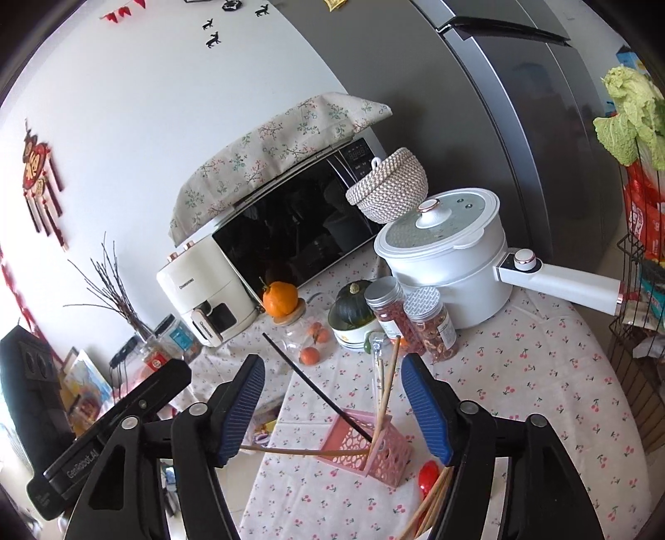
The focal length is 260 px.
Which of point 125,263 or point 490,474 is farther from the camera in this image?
point 125,263

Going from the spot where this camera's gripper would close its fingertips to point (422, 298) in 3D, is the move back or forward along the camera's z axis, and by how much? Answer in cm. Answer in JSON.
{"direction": "forward", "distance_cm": 22.8}

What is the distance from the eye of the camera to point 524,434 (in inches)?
2.39

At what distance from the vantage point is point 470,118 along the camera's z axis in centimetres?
40.3

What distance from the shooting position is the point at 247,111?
0.718m

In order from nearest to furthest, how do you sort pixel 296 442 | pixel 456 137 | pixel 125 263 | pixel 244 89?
pixel 296 442
pixel 456 137
pixel 244 89
pixel 125 263

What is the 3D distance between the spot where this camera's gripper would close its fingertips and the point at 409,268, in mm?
273

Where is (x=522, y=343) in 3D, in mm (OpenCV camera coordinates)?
(290, 78, 312)

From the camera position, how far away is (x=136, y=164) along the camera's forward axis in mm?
667

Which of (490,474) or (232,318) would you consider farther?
(232,318)

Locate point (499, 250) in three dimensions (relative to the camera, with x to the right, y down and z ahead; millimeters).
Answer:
(252, -64, 330)

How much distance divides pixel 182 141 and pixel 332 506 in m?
1.110

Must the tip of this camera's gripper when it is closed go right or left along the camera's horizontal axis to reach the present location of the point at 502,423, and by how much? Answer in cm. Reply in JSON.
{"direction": "right", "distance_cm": 5.9}

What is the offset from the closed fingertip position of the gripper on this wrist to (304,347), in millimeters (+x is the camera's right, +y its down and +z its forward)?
(-71, 87, 441)

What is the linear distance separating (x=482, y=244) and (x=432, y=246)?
76 millimetres

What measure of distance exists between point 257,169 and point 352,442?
552mm

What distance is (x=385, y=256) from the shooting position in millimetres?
394

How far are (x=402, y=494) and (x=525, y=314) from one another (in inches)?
13.23

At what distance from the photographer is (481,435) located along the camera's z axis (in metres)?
0.061

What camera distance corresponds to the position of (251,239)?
0.576m

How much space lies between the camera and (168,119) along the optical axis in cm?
64.6

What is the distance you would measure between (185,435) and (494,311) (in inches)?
17.50

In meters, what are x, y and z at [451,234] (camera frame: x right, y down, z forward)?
(0.168, -0.084, 0.335)

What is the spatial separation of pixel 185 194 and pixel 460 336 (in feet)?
2.088

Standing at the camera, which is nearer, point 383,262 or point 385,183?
point 385,183

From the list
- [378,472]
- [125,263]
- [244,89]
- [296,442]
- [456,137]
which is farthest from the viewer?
[125,263]

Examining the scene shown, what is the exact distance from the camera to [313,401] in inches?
18.59
